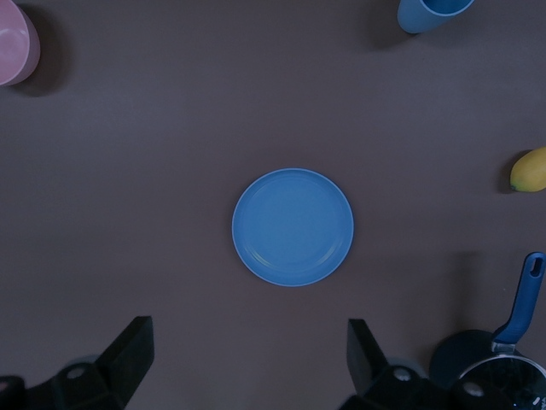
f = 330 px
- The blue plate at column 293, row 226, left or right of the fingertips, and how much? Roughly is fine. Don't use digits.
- Two inches to the right
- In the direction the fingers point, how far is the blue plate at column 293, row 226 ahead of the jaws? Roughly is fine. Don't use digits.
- Fifteen inches
